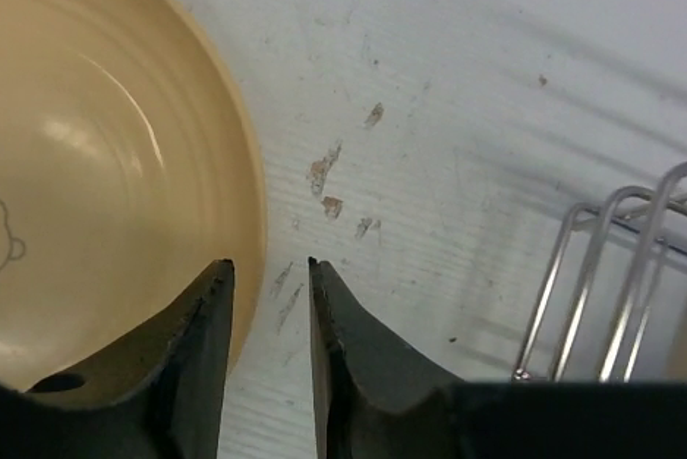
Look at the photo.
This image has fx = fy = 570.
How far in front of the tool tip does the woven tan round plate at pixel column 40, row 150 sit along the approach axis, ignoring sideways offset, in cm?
6.3
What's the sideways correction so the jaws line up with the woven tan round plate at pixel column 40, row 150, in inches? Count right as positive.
-3.1
